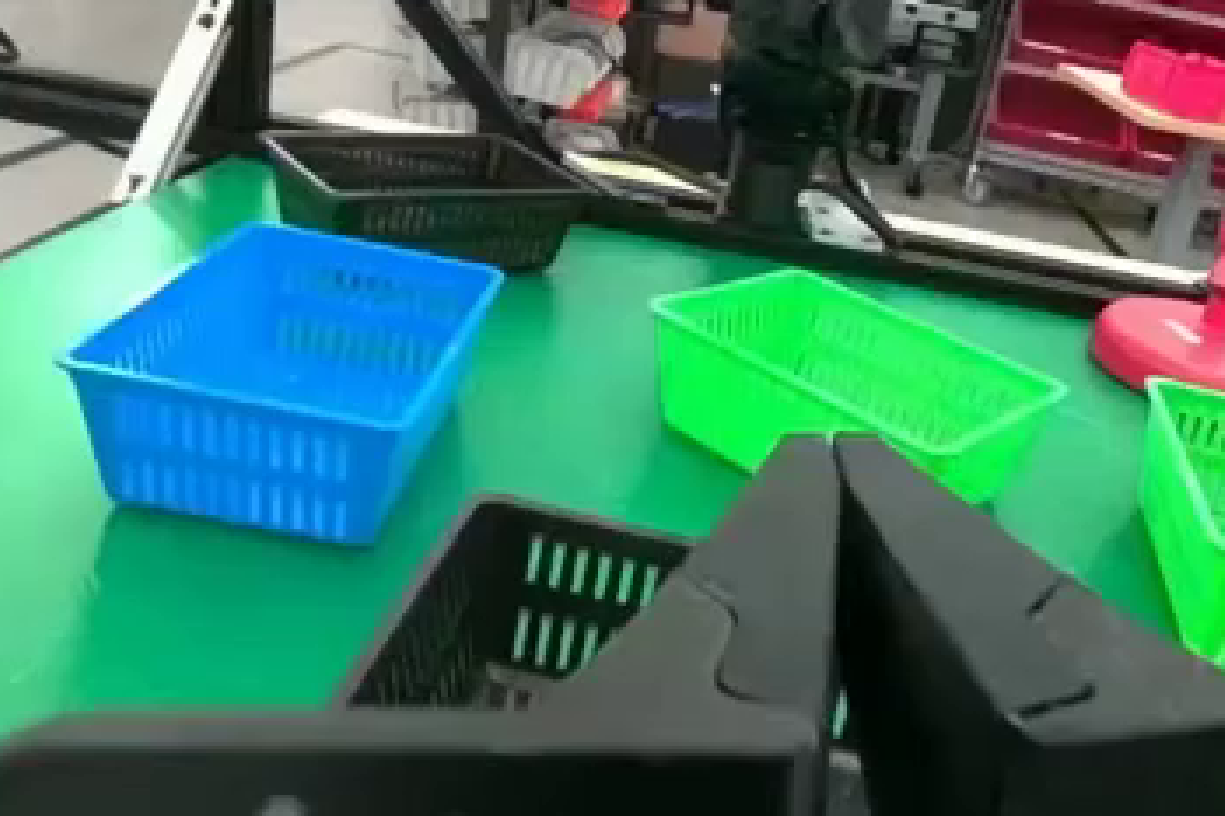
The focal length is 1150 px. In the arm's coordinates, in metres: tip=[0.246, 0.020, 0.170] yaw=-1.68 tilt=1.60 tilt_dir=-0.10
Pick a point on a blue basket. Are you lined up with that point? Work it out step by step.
Blue basket: at (246, 453)
Where the gripper would land if lowered vertically: below the image
Offset right in the image ≈ -0.138 m
Offset up in the image ≈ 0.225 m
Image right, in the arm's axes = (cos(yaw), sin(yaw)) = (cos(-1.68), sin(-1.68)) = (-0.109, -0.994)
Image up, in the arm's axes = (-sin(yaw), cos(yaw)) = (0.994, -0.109)
Move = offset right × image right + offset up × image up = -0.138 × (-0.109, -0.994) + 0.225 × (0.994, -0.109) = (0.239, 0.113) m
Target = tip + move = (0.246, 0.020) + (0.239, 0.113) = (0.485, 0.133) m
Length of the move = √(0.239² + 0.113²) = 0.264 m
Lined up (within 0.02 m)? 0.264 ≥ 0.02, so no
